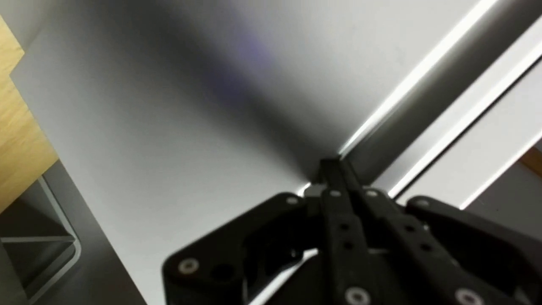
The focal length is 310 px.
Input: How far is the spot at (x=135, y=124) from where the picture was taken? Answer in a sentence.
Output: It's roughly 0.203 m from the lens.
Input: does the camera sit more than 0.04 m from the spot at (x=184, y=264)
Yes or no?
Output: yes
Input: What distance is the spot at (x=526, y=257) from the camera at? Tell me briefly.
Output: About 0.092 m.
Input: What is the distance between the camera and the spot at (x=461, y=282)? Tell me briefly.
Output: Estimated at 0.073 m.
Input: Distance of the spot at (x=356, y=92) from the lens? Tell me briefly.
Output: Approximately 0.163 m.
Input: The spot at (x=352, y=287) is how far from the camera? Answer in a sentence.
Output: It's 0.071 m away.
